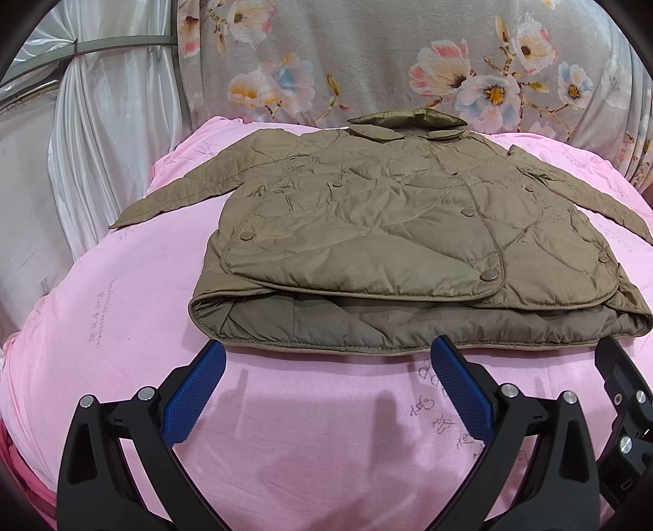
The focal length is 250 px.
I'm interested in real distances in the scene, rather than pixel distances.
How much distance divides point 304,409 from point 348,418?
0.087 ft

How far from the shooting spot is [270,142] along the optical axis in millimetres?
431

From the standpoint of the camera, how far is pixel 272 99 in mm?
612

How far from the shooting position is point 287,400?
0.448 ft

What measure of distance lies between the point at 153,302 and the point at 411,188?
29.4 centimetres

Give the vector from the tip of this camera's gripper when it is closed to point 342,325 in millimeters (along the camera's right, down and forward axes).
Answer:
(10, 2, 21)

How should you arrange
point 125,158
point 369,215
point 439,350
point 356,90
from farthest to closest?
point 356,90 > point 125,158 > point 369,215 > point 439,350

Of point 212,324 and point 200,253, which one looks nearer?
point 212,324

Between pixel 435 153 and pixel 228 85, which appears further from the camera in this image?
pixel 228 85

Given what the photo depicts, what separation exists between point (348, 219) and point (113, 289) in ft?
0.953

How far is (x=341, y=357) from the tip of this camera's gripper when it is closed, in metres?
0.036

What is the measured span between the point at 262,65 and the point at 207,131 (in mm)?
248

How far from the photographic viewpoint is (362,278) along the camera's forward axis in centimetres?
16.0

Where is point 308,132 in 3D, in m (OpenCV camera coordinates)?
(-0.047, -0.344, 0.586)

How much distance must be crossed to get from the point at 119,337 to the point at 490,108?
89.0 cm

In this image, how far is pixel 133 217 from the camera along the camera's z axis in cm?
36.0

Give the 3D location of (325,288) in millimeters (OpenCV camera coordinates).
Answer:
(-1, 15, 161)

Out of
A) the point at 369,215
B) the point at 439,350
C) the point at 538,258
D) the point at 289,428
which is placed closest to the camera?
the point at 439,350

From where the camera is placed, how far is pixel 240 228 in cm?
23.2

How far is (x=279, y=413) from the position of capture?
13.1 centimetres

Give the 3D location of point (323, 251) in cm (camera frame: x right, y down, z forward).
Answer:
(-0.2, -1.0, 18.1)

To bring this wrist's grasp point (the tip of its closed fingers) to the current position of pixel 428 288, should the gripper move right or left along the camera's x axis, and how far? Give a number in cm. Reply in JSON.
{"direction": "right", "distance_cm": 6.5}

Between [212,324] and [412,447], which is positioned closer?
[412,447]

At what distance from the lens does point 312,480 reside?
9.9 centimetres

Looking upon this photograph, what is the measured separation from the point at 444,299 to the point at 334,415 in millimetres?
98

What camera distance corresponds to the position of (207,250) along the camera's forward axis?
0.215 metres

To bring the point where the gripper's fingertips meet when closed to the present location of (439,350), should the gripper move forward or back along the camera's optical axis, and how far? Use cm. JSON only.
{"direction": "back", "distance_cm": 2.9}
